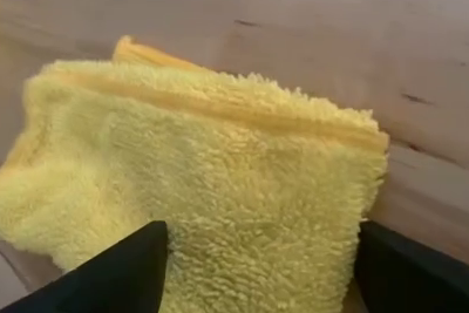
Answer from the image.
Q: With respect to the gripper, is the towel at (181, 144) located on the left or on the right?
A: left
Q: Given the wrist camera frame, should the end effector be moved up or down to point directly at the towel at (181, 144)?
A: up
